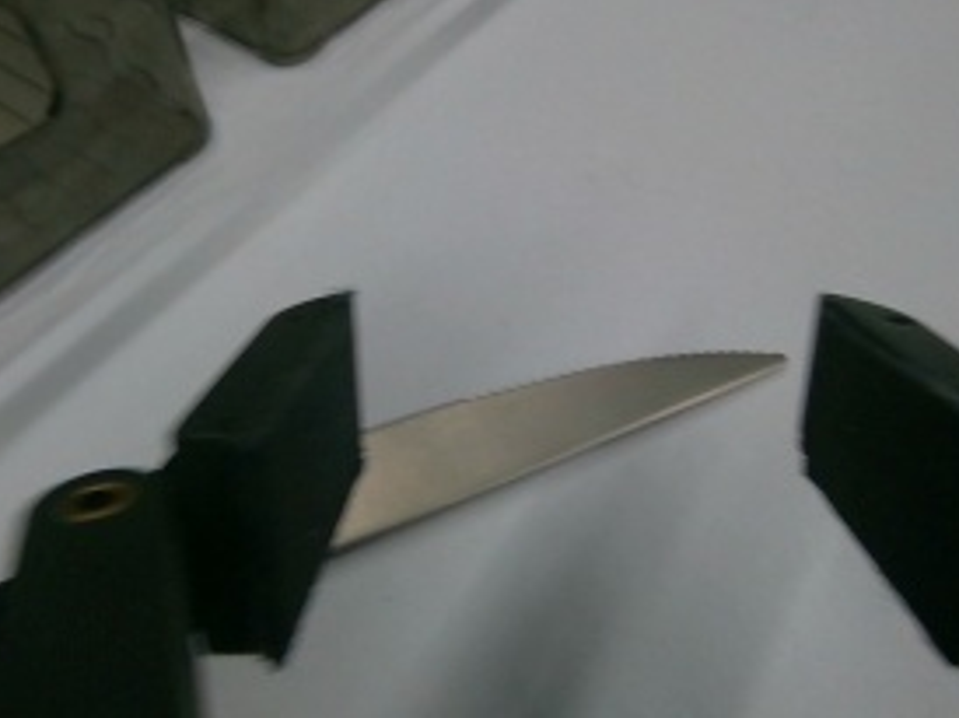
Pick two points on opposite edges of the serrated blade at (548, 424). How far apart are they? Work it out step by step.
Actual size ≈ 1.9 cm
Edges: (532, 382), (563, 460)
Apparent size = √((563 − 532)² + (460 − 382)²) = 84 px
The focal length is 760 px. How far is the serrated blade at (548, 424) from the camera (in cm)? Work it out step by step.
Distance from the camera = focal length × actual size ÷ apparent size = 760 × 1.9 ÷ 84 = 17.2 cm
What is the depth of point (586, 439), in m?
0.159
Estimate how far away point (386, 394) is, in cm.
16.4
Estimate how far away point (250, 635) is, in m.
0.070
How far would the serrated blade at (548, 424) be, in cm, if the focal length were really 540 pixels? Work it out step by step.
Distance from the camera = focal length × actual size ÷ apparent size = 540 × 1.9 ÷ 84 = 12.2 cm
